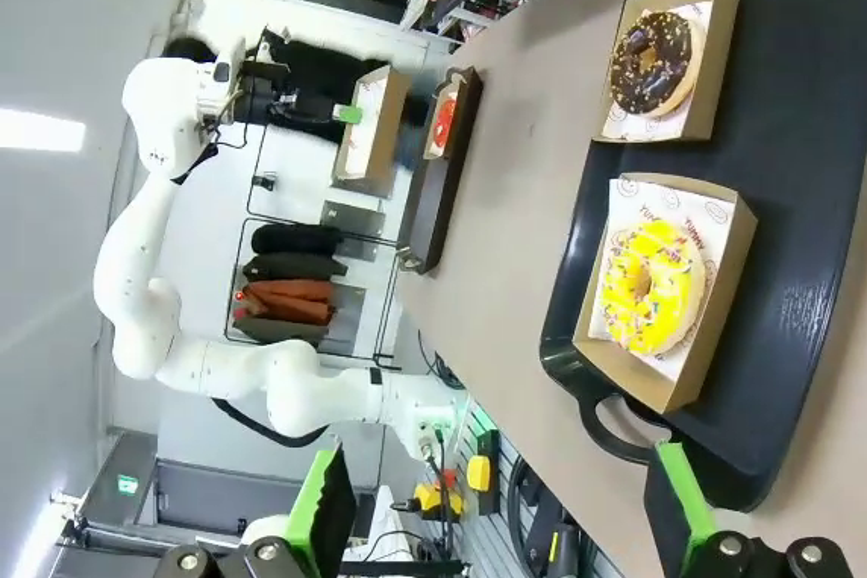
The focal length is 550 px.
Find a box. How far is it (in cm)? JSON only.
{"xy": [664, 395], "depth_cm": 34.2}
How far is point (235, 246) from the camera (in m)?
4.07
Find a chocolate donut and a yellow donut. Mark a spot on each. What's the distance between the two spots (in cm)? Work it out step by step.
Chocolate donut: at (655, 64), depth ≈ 38.7 cm
Yellow donut: at (652, 296), depth ≈ 36.1 cm
Offset across the image ≈ 18.3 cm
Depth offset = 38.7 - 36.1 = 2.6 cm
Total distance = sqrt(offset across the image^2 + depth offset^2) = sqrt(18.3^2 + 2.6^2) = 18.5 cm
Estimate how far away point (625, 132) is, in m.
0.43
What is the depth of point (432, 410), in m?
1.11
